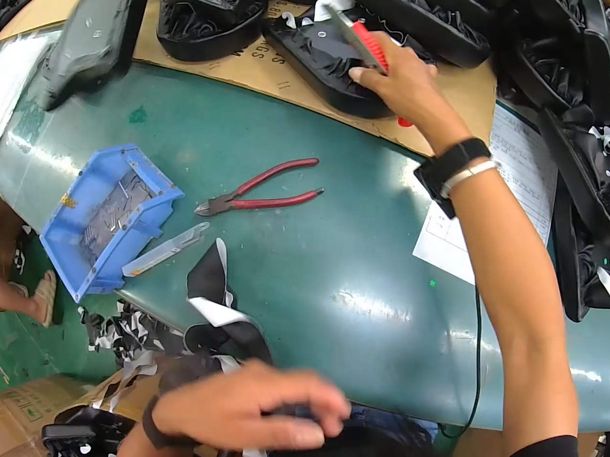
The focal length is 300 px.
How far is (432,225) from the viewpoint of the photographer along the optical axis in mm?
351

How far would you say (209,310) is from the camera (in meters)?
0.310

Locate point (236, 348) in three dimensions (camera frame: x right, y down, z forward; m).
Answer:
(-0.081, 0.137, 0.320)

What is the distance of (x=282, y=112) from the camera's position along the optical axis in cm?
37.4

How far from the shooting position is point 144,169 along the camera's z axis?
327 millimetres

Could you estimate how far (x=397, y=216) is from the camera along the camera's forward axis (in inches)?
13.92

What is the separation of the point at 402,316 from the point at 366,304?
1.92 inches

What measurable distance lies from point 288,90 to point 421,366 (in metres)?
0.398

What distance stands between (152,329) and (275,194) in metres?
0.743

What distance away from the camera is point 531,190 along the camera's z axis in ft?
1.177

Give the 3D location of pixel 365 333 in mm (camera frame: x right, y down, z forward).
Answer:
(70, 122, 330)

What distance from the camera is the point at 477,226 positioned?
0.221 meters

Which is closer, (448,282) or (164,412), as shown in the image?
(164,412)

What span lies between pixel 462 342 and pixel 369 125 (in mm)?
308

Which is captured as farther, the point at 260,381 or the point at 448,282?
the point at 448,282

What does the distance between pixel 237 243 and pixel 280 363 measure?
15.1cm

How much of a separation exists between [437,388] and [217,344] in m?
0.280

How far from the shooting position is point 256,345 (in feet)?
1.009

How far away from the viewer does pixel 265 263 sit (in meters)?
0.344

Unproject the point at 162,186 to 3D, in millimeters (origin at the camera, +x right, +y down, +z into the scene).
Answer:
(-168, -50, 322)

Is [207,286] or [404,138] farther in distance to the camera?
[404,138]
